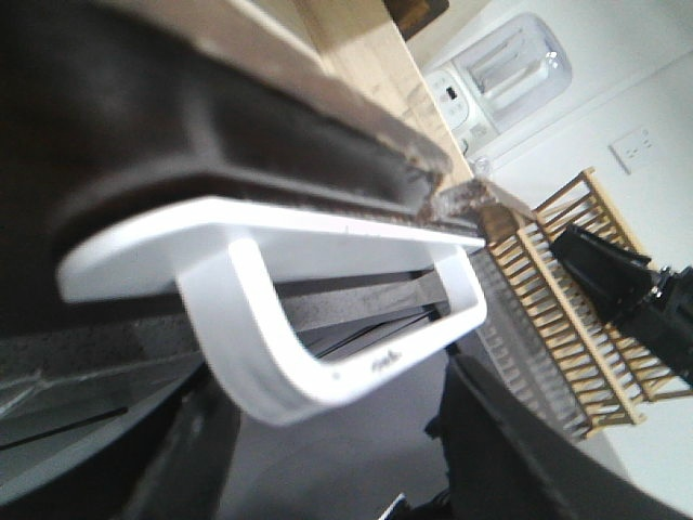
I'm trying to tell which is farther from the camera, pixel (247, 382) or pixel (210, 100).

pixel (247, 382)

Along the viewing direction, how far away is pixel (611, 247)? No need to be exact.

about 0.41 metres

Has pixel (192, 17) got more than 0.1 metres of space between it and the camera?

nope

